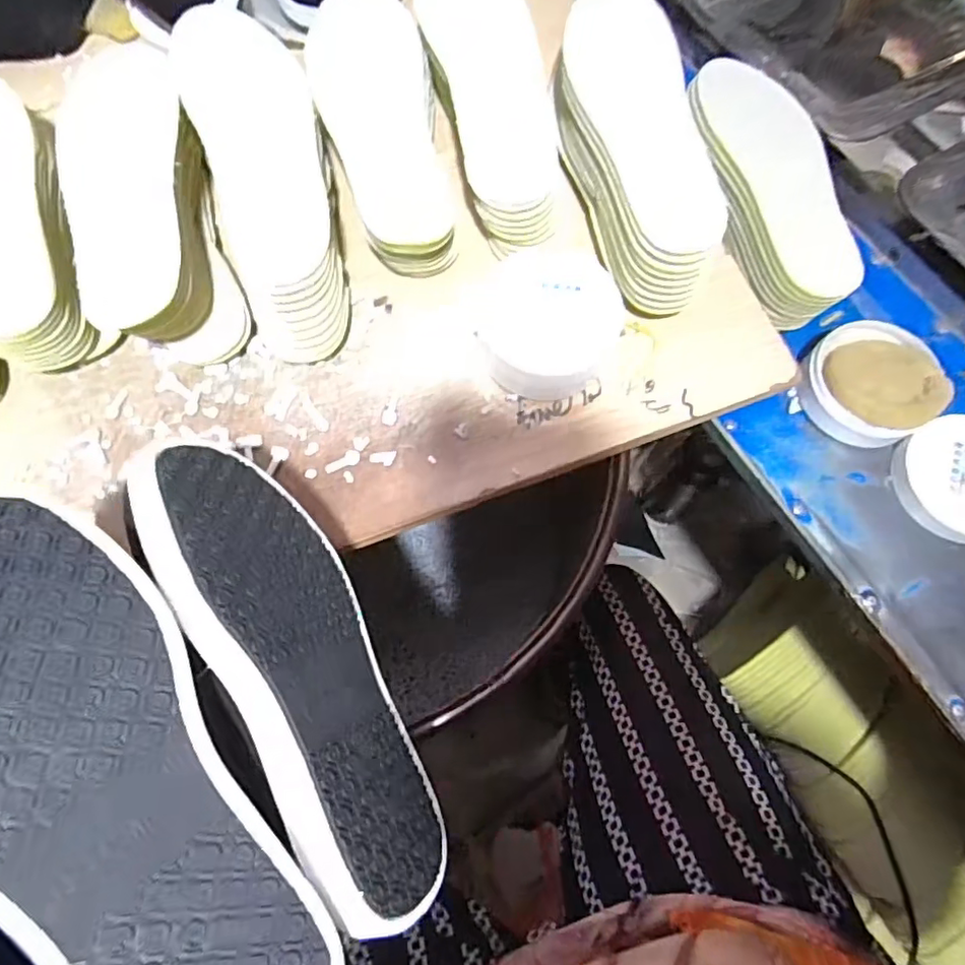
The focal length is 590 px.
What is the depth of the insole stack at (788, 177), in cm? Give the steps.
Endpoints: (719, 57), (809, 323)
Physical span ≈ 24.6 cm
Span in the image = √((809 - 719)² + (323 - 57)²) = 281 px
Depth = focal length × physical span / span in the image = 590 × 24.6 / 281 = 51.7 cm
